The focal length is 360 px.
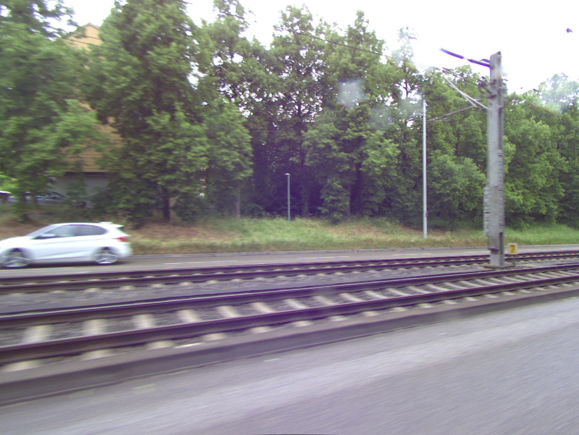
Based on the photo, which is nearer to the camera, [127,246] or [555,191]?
[127,246]

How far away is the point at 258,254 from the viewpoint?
17165 millimetres

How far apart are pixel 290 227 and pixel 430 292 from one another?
57.2 feet

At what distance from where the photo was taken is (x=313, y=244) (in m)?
21.4

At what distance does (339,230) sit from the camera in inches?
978

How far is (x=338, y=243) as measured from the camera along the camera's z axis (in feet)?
73.2

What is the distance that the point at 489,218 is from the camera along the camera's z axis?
12680 millimetres

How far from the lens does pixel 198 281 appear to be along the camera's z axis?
857 cm

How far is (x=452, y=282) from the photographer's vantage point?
8.81 m

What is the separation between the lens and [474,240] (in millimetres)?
28587

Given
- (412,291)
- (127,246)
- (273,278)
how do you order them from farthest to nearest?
(127,246) > (273,278) > (412,291)

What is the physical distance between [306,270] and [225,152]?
11.8 metres

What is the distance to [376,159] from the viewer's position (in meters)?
23.8

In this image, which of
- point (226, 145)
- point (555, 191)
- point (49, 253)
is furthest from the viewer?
point (555, 191)

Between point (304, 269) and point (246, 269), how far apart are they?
187 cm

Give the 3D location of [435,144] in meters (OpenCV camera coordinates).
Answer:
(12.29, -5.93, 29.86)

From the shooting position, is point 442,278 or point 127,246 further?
point 127,246

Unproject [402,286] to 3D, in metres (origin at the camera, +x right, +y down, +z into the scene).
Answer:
(2.57, 1.52, 8.07)

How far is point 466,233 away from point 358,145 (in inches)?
450

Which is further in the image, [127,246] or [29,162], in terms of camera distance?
[29,162]

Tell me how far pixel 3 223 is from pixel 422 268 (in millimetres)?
19068

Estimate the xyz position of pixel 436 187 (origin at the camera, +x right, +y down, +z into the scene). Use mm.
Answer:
(11295, -2181, 27203)

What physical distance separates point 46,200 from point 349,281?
25.0 metres
